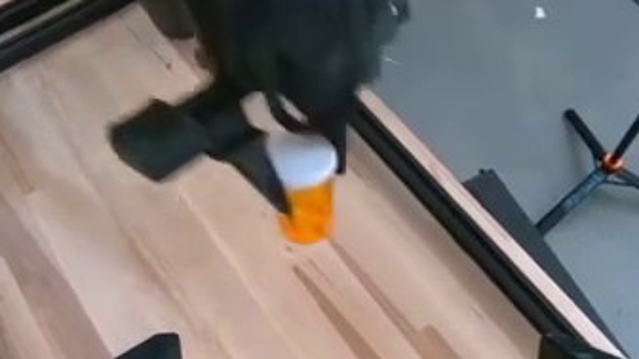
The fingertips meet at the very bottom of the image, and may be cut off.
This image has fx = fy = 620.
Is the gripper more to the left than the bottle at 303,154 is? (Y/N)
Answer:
N
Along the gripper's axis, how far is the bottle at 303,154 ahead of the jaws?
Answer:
about 27.3 centimetres
